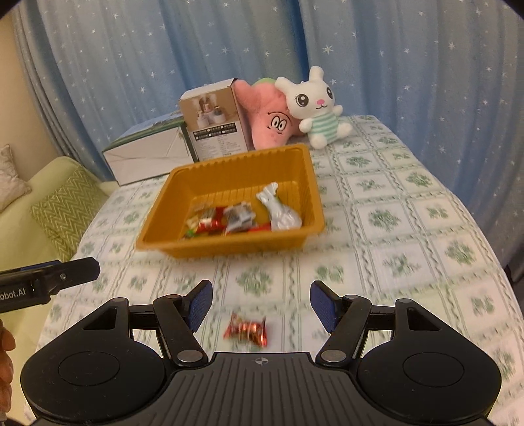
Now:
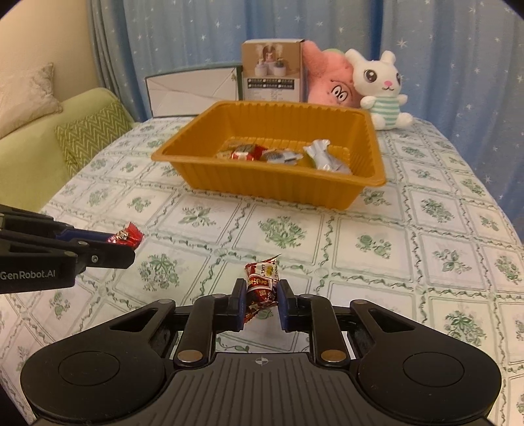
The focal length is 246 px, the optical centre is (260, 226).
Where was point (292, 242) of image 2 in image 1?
[265, 289]
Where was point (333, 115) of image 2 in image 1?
[275, 157]
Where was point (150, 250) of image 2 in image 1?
hidden
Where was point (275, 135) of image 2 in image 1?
[231, 187]
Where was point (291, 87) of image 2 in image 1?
[234, 130]
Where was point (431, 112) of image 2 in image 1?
[371, 104]
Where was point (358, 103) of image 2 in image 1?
[297, 128]
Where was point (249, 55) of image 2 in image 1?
[188, 110]
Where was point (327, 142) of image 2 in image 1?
[275, 185]
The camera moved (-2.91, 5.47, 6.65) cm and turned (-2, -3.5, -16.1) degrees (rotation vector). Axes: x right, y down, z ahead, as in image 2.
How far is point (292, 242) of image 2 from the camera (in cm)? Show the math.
Match in image 1: (265, 289)
Lens distortion: small
With the camera's turn undone = (265, 289) rotated by (2, 3.5, 16.1) degrees = (263, 281)
Disparity in y = 281 - 242 = 39 px
Pixels from centre = 281 - 226 = 55 px
Depth = (focal length × move down - pixels from centre × move ahead) / disparity = (246 × 5.47 - 55 × 6.65) / 39 = (1345.62 - 365.75) / 39 = 979.87 / 39 = 25.1 cm
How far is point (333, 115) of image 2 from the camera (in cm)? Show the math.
Match in image 1: (275, 157)
Lens distortion: too large to triangulate
Depth ≈ 35.6 cm
